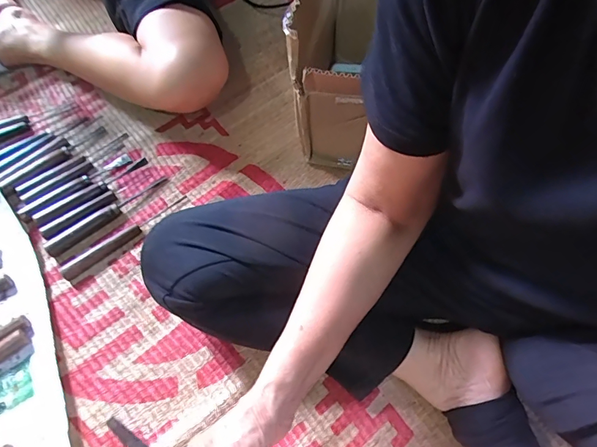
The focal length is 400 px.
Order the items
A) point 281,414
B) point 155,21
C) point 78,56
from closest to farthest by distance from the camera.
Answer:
1. point 281,414
2. point 155,21
3. point 78,56

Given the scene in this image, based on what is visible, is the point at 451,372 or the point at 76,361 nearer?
the point at 451,372

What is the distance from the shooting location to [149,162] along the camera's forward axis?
2.051 feet

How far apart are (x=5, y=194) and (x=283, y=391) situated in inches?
19.28

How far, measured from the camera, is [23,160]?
1.986ft

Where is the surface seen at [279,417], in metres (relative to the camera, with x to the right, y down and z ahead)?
(-0.016, 0.168, 0.348)

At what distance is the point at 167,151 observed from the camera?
0.64m

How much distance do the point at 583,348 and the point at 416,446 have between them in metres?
0.24

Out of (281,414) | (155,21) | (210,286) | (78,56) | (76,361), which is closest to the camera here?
(281,414)

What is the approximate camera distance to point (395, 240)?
1.205ft

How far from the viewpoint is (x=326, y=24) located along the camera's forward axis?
0.62 metres

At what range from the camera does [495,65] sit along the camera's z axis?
19.6cm

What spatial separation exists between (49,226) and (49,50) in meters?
0.32

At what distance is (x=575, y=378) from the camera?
282 millimetres

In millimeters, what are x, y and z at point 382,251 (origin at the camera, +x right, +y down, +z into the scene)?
(76, 25, 364)

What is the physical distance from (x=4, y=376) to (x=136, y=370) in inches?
5.92

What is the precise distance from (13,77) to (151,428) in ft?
2.02

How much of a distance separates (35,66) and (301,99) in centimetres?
49.5

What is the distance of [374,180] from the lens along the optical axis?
0.33 m

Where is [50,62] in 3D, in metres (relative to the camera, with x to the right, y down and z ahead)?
(-0.415, -0.270, 0.671)

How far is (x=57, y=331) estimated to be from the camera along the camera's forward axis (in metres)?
0.50

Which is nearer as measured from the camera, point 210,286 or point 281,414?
point 281,414

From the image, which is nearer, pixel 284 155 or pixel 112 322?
pixel 112 322
